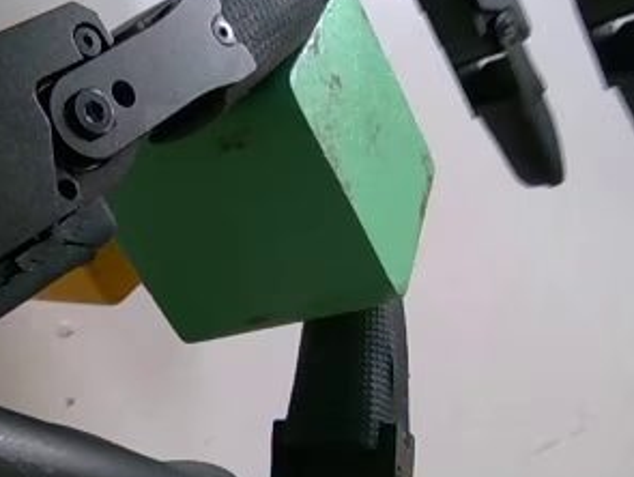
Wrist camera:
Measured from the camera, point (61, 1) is 0.293 m away.
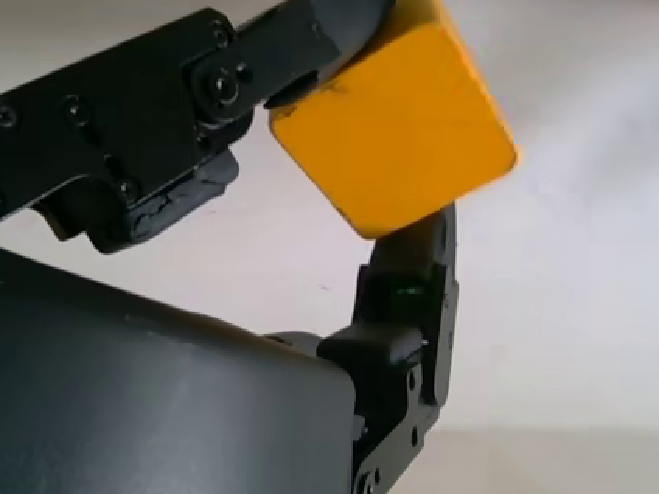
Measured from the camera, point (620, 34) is 0.227 m away.
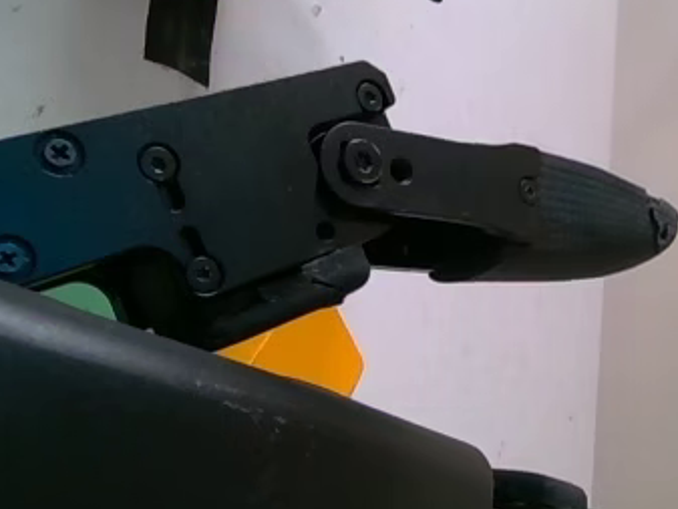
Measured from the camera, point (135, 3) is 0.261 m away.
